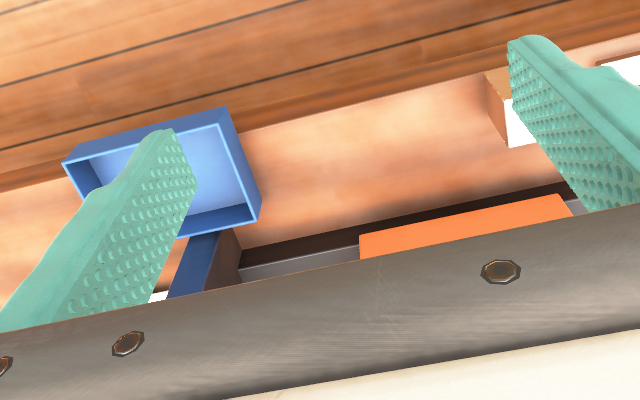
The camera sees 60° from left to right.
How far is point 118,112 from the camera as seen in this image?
4.150 feet

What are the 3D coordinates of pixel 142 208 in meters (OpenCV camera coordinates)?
(-0.049, 0.002, 0.153)

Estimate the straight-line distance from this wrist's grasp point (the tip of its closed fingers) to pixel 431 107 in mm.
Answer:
260

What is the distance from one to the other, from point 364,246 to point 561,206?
0.497 feet

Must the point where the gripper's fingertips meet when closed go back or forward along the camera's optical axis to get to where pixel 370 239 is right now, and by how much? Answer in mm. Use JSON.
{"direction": "forward", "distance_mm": 260}

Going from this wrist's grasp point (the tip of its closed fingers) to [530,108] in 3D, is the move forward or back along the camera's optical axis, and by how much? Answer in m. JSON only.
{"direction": "back", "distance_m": 0.025}

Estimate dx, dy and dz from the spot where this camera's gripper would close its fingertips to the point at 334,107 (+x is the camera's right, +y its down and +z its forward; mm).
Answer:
(5, -46, 248)

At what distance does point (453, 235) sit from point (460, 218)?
0.073 ft

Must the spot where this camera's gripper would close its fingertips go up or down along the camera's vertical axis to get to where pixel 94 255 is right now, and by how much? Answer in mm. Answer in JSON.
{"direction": "down", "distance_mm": 40}

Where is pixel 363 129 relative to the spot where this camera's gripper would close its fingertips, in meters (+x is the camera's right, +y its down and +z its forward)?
(0.028, -0.029, 0.254)

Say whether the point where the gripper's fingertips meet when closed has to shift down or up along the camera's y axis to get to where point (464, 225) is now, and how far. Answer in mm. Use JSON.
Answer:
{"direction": "down", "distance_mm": 47}

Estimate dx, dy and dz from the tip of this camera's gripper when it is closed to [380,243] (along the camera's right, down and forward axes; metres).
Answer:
(0.041, 0.061, 0.251)

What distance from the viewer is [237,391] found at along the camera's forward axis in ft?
0.211

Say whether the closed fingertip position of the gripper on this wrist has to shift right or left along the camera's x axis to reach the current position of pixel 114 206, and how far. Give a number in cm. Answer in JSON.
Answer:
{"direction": "left", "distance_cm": 6.1}

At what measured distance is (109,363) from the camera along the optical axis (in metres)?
0.073

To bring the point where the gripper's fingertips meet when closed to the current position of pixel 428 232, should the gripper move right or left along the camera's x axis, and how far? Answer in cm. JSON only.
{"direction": "right", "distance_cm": 7.8}

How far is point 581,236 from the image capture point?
69 millimetres

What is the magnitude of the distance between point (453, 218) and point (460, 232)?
0.066ft

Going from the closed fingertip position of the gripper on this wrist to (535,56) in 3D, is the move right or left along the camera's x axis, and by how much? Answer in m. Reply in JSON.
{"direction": "right", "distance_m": 0.053}

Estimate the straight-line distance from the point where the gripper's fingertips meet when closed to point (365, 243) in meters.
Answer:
0.266
